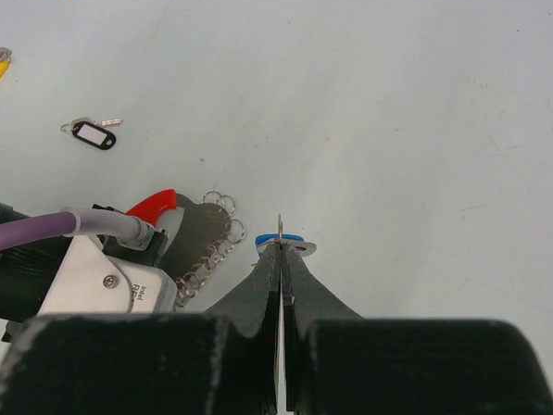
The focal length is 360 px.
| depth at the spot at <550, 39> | 44.3 cm |
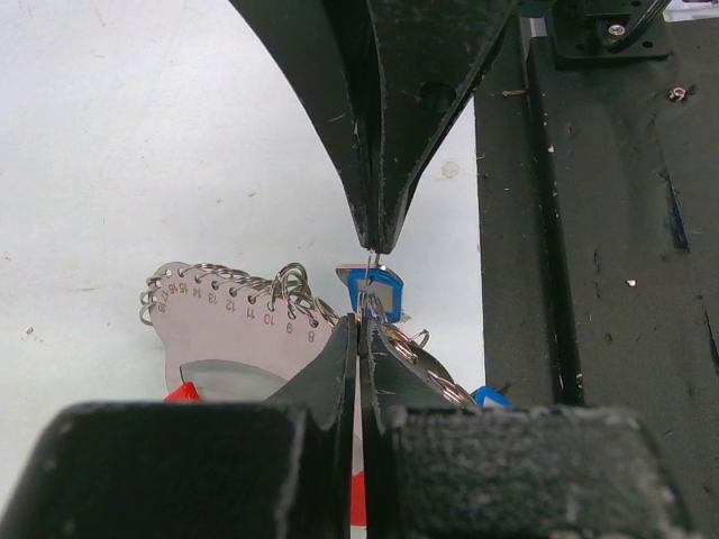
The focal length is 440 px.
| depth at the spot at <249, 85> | 31.2 cm |
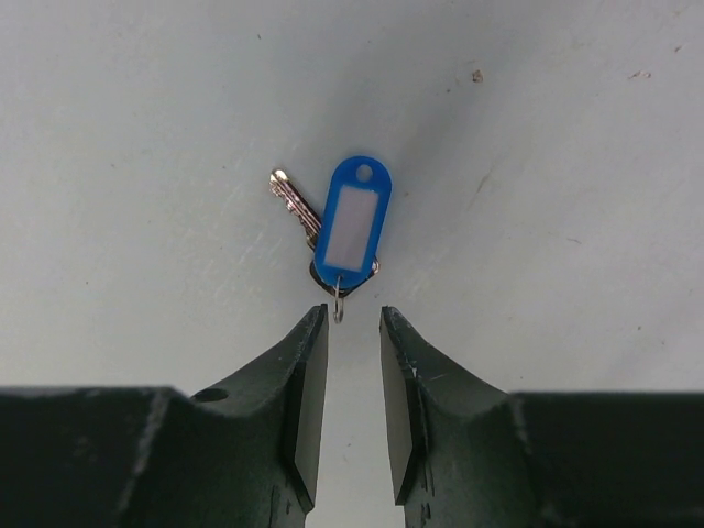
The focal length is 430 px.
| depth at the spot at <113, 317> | 16.5 cm |
